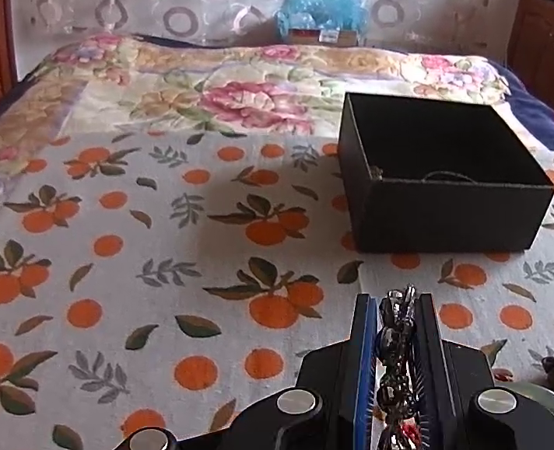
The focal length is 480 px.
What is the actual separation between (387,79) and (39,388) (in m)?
1.280

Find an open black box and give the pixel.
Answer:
(440, 175)

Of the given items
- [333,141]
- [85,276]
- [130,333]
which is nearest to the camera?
[130,333]

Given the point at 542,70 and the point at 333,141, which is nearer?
the point at 333,141

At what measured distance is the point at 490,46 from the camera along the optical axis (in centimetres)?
207.6

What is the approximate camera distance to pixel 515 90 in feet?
4.332

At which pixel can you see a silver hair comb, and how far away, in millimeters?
[397, 375], 108 millimeters

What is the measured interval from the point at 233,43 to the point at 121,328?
6.571ft

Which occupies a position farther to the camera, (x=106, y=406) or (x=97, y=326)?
(x=97, y=326)

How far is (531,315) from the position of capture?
26.0 cm

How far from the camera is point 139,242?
304 millimetres

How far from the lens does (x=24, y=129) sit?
0.869 metres

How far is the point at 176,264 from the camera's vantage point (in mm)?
291

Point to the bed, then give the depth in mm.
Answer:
(123, 283), 276 mm

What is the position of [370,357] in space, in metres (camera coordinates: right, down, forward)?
(0.019, 0.028, 0.096)

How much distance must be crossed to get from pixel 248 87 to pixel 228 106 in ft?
0.470

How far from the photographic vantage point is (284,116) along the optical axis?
3.607 ft

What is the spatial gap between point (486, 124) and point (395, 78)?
1024mm

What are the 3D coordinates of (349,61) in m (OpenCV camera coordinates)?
(0.207, -0.493, 1.372)

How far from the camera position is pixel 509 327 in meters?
0.254
